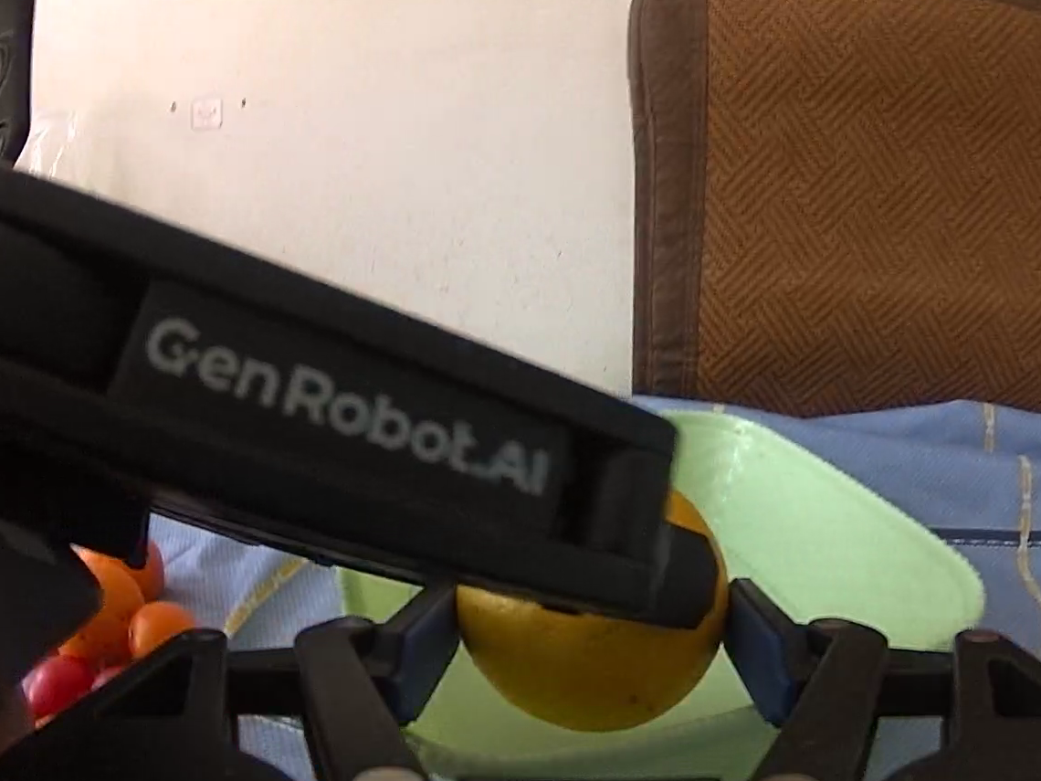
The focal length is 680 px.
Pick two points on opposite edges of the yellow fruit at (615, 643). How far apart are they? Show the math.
Actual size ≈ 4.5 cm
Edge pixels: (480, 670), (724, 622)
Size in pixels = √((724 - 480)² + (670 - 622)²) = 249 px
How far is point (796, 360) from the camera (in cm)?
35.6
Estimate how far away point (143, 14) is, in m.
0.384
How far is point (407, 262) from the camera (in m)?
0.415
